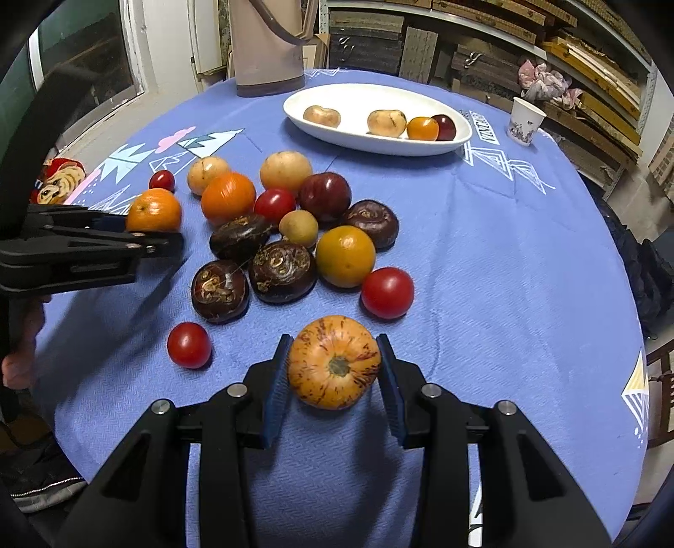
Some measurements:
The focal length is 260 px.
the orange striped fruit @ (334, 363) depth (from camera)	97mm
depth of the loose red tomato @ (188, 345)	123mm
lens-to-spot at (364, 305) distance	165mm
